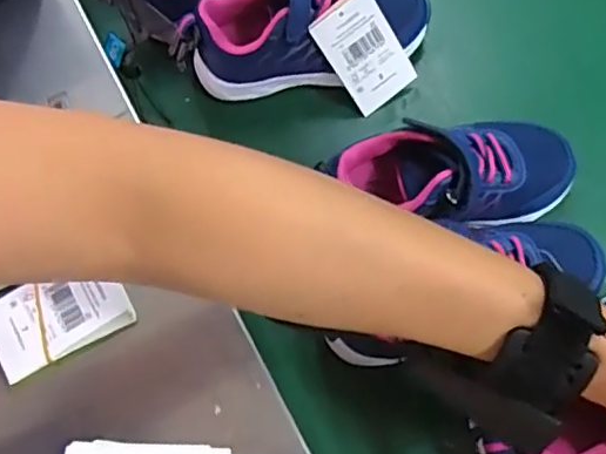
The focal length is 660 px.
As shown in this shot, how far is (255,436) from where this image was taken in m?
0.769

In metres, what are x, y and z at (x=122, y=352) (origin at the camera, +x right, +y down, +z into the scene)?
(-0.166, 0.115, 0.618)

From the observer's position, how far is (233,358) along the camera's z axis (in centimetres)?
64.3

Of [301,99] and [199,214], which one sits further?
[301,99]

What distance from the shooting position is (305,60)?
0.444 meters

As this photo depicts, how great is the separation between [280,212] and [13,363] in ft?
0.781

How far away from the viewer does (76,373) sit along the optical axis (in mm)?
636

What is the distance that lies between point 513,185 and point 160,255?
248 mm

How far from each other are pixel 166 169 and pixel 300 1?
9.66 inches

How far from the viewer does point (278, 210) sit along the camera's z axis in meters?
0.230

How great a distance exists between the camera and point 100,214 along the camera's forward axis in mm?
218

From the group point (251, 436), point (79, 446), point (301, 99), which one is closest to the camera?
point (79, 446)

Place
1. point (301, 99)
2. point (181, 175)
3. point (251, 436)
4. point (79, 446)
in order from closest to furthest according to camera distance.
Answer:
1. point (181, 175)
2. point (79, 446)
3. point (301, 99)
4. point (251, 436)

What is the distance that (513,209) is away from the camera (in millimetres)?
414

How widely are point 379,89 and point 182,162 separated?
0.275 metres

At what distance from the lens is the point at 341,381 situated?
407 mm

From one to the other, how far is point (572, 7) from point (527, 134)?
24.6 centimetres

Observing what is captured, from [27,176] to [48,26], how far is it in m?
0.371

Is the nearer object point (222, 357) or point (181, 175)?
point (181, 175)

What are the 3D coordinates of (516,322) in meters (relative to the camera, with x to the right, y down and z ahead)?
(0.082, 0.036, 0.253)

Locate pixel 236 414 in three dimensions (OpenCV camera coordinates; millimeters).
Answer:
(-75, 213, 766)

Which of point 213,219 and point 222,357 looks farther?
point 222,357

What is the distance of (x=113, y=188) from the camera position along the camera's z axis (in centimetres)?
21.6
